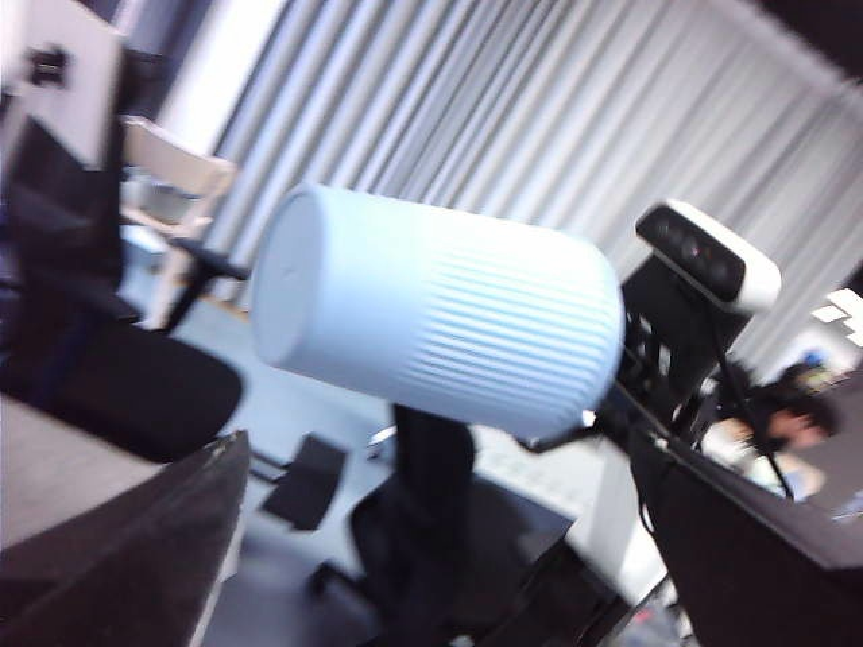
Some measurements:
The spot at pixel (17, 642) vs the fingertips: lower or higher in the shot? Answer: lower
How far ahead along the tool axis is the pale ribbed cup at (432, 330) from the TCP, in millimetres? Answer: 79 millimetres
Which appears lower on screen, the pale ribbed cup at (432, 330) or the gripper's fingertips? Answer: the gripper's fingertips
